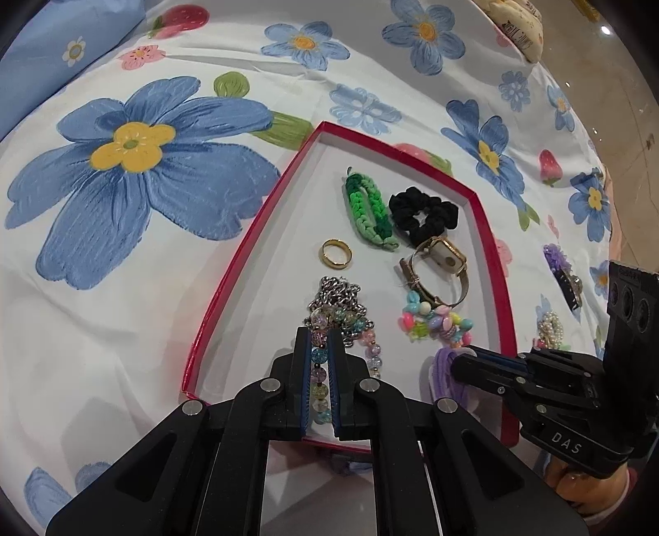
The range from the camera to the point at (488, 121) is 39.7cm.
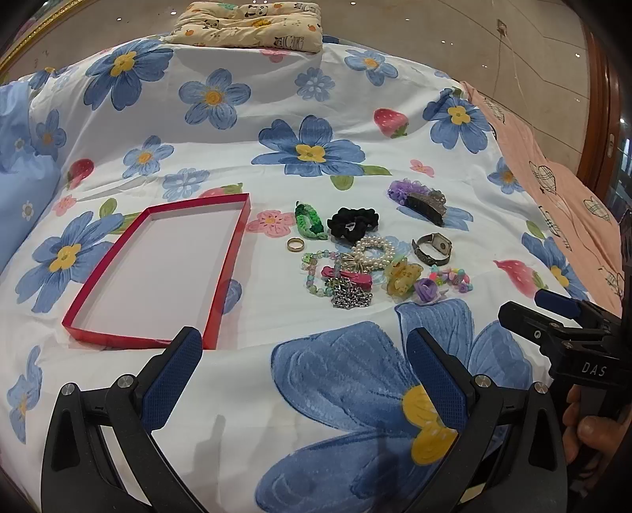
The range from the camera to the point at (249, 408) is 14.6cm.
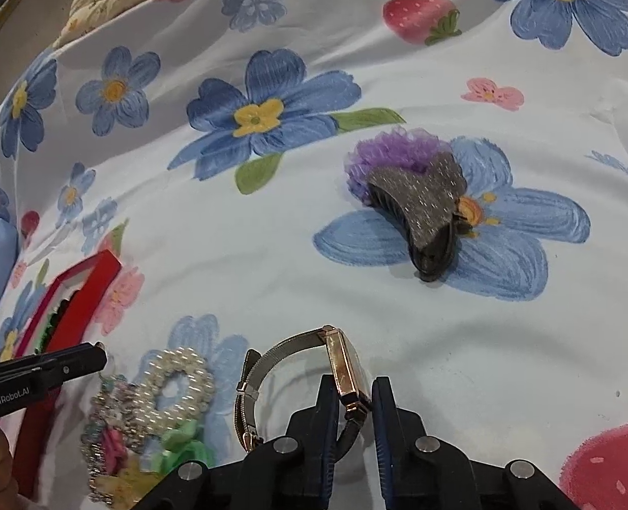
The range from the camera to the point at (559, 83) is 26.7cm.
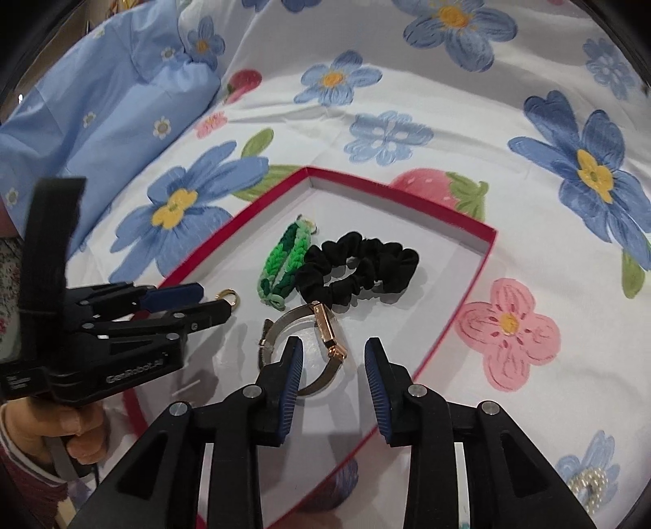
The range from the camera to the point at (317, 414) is 13.6cm.
